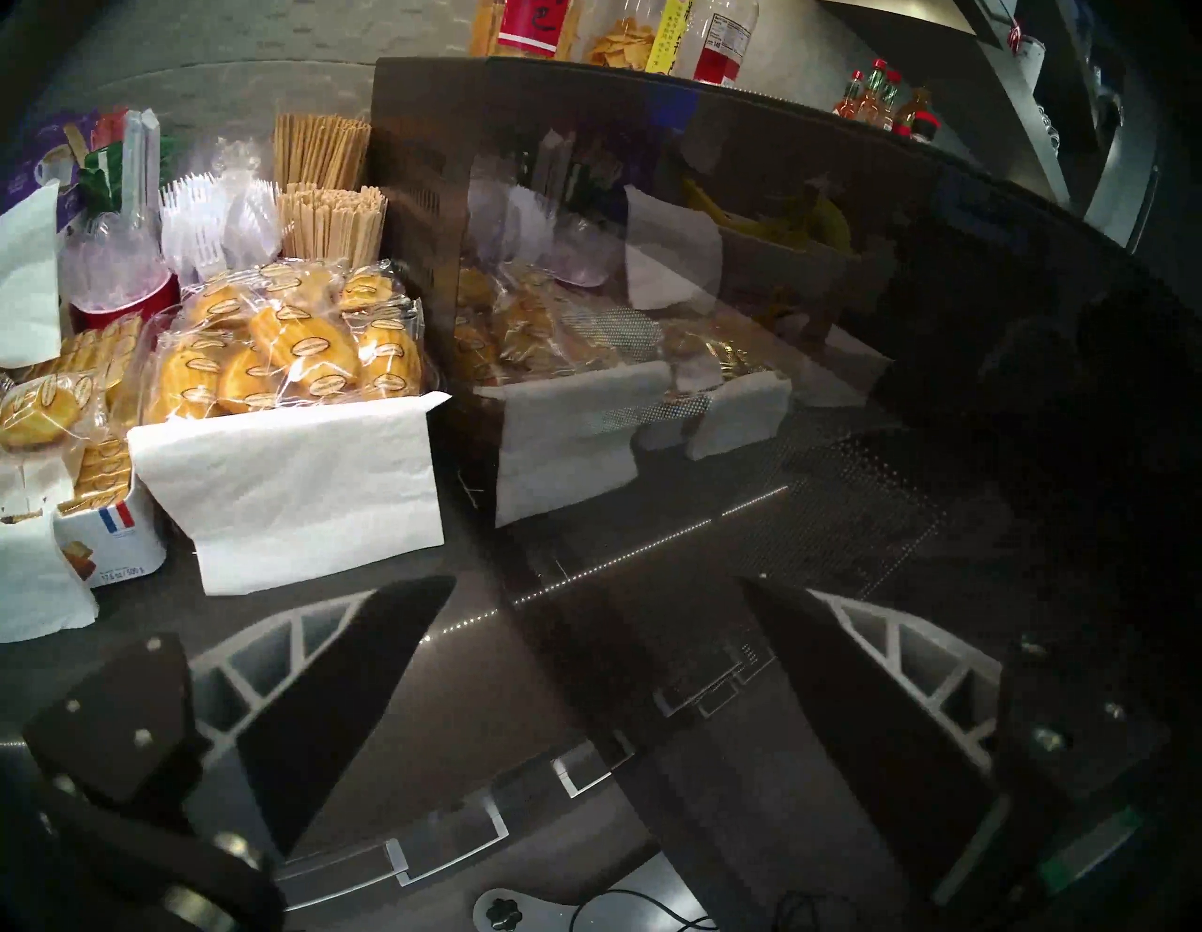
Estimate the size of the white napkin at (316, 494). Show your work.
Actual span ≈ 16.4 cm
Endpoints: (167, 510), (434, 483)
Span in the image = √((434 − 167)² + (510 − 483)²) = 268 px
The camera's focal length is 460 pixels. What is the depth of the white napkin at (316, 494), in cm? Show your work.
Depth = focal length × actual span ÷ span in the image = 460 × 16.4 ÷ 268 = 28.1 cm
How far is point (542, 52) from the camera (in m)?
0.347
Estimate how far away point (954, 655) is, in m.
0.063
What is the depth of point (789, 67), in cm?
68.5
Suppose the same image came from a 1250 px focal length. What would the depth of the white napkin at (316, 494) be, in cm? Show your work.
Depth = focal length × actual span ÷ span in the image = 1250 × 16.4 ÷ 268 = 76.5 cm
